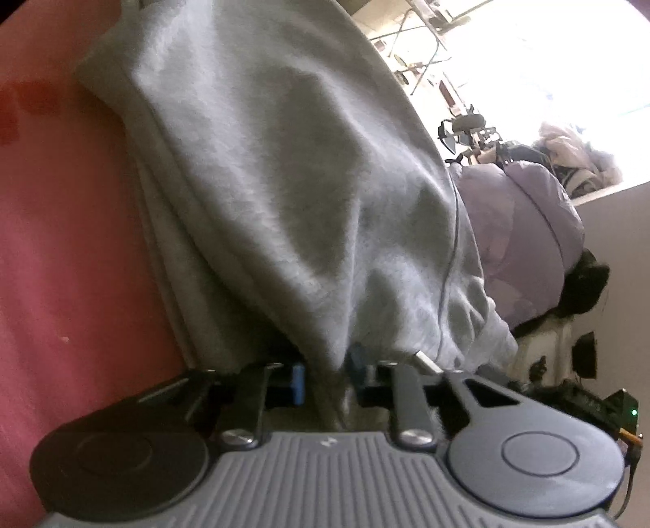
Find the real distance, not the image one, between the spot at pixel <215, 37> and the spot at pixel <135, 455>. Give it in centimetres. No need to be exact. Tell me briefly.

Best guess: 19 centimeters.

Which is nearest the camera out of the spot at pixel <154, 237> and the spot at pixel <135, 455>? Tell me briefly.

The spot at pixel <135, 455>, I think.

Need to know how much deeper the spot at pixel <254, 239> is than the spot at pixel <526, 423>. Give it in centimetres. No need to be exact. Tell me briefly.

by 5 centimeters

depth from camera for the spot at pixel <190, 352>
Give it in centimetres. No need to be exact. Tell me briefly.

Looks like 12 centimeters.

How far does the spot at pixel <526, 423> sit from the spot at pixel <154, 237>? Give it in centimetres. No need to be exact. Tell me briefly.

roughly 15 centimeters

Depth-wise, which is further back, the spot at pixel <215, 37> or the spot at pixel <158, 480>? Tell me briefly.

The more distant is the spot at pixel <215, 37>.

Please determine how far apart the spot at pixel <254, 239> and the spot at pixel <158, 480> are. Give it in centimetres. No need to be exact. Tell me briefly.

Estimated: 9 centimeters.

